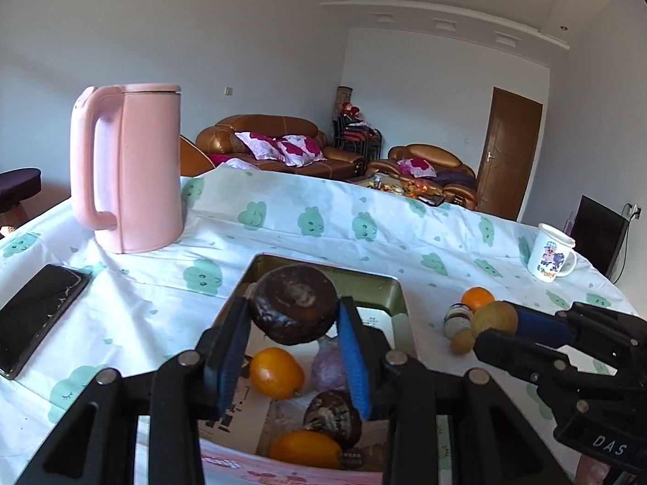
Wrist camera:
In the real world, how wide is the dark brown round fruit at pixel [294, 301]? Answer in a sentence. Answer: The span of the dark brown round fruit at pixel [294, 301] from edge to edge is 36 mm.
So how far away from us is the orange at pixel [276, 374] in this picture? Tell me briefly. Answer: The depth of the orange at pixel [276, 374] is 170 mm.
